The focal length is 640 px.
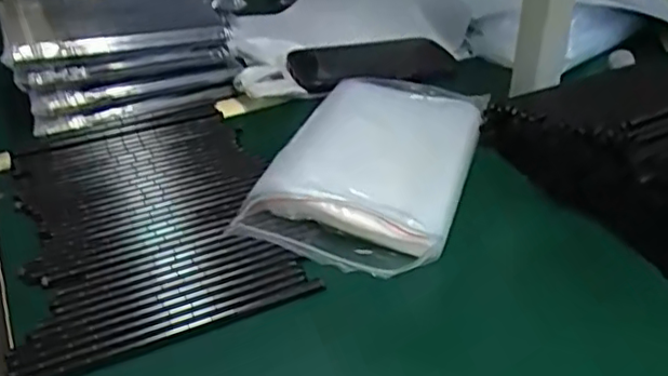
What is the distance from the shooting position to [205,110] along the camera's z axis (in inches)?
24.34

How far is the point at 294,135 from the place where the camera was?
0.50 m

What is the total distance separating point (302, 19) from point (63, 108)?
1.266ft

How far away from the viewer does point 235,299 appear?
1.293ft

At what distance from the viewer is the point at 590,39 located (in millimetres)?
690

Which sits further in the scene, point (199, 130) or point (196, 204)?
point (199, 130)

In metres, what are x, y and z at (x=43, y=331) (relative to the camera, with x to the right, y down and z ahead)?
(-0.170, 0.084, 0.374)

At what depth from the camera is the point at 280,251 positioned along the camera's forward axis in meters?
0.43

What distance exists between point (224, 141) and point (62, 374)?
0.869ft

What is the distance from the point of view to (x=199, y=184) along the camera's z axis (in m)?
0.50

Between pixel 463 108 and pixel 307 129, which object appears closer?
pixel 307 129

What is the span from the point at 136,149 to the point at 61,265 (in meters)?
0.16

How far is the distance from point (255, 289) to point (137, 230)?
0.11m

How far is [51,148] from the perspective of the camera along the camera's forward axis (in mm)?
551

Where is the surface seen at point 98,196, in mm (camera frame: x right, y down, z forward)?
(-180, 6, 488)

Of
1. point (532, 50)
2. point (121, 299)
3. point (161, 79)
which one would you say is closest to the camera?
point (121, 299)

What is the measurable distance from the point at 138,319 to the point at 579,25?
1.800 ft

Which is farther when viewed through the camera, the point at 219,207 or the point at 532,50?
the point at 532,50

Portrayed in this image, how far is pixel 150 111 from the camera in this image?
60.0 cm

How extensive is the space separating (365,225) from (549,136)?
6.89 inches

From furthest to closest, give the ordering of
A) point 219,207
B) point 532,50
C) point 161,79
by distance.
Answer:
point 161,79
point 532,50
point 219,207

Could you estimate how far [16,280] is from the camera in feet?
1.36

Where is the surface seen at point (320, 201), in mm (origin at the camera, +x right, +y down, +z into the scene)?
(-9, 9, 416)
